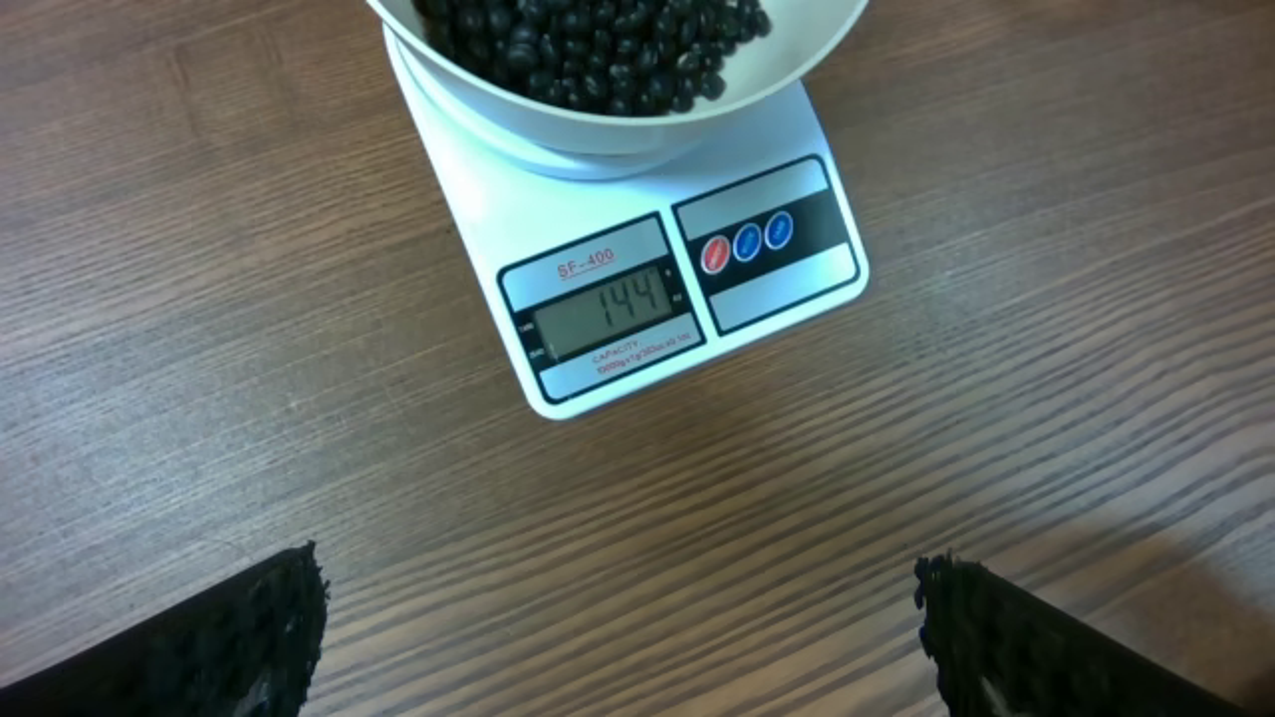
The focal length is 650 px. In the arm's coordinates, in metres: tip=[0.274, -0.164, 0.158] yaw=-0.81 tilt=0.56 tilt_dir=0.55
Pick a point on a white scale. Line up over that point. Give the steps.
White scale: pixel (652, 267)
Going straight down, the gripper lands at: (581, 481)
Error right in the picture ≈ 0.025 m
Error up in the picture ≈ 0.084 m
Picture right, in the arm's axes = (cos(yaw), sin(yaw)) = (cos(-0.81), sin(-0.81)) = (0.689, -0.724)
Picture up, in the arm's axes = (-sin(yaw), cos(yaw)) = (0.724, 0.689)
Move = error right · picture right + error up · picture up = 0.025 · (0.689, -0.724) + 0.084 · (0.724, 0.689) = (0.078, 0.040) m
New position = tip + move = (0.274, -0.164) + (0.078, 0.040) = (0.352, -0.124) m
Length of the move = √(0.078² + 0.040²) = 0.088 m
Lined up before the move (within 0.02 m)? 0.088 ≥ 0.02, so no
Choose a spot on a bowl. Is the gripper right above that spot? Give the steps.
Bowl: pixel (634, 132)
Going straight down, the gripper lands at: (581, 481)
Error right in the picture ≈ 0.008 m
Error up in the picture ≈ 0.103 m
Picture right, in the arm's axes = (cos(yaw), sin(yaw)) = (cos(-0.81), sin(-0.81)) = (0.689, -0.724)
Picture up, in the arm's axes = (-sin(yaw), cos(yaw)) = (0.724, 0.689)
Move = error right · picture right + error up · picture up = 0.008 · (0.689, -0.724) + 0.103 · (0.724, 0.689) = (0.080, 0.065) m
New position = tip + move = (0.274, -0.164) + (0.080, 0.065) = (0.354, -0.099) m
Length of the move = √(0.080² + 0.065²) = 0.103 m
Lined up (within 0.02 m)? 0.103 ≥ 0.02, so no
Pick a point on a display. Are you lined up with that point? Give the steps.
Display: pixel (618, 305)
Going straight down, the gripper lands at: (581, 481)
Error right in the picture ≈ 0.012 m
Error up in the picture ≈ 0.069 m
Picture right, in the arm's axes = (cos(yaw), sin(yaw)) = (cos(-0.81), sin(-0.81)) = (0.689, -0.724)
Picture up, in the arm's axes = (-sin(yaw), cos(yaw)) = (0.724, 0.689)
Move = error right · picture right + error up · picture up = 0.012 · (0.689, -0.724) + 0.069 · (0.724, 0.689) = (0.058, 0.039) m
New position = tip + move = (0.274, -0.164) + (0.058, 0.039) = (0.332, -0.125) m
Length of the move = √(0.058² + 0.039²) = 0.070 m
Lined up (within 0.02 m)? 0.070 ≥ 0.02, so no
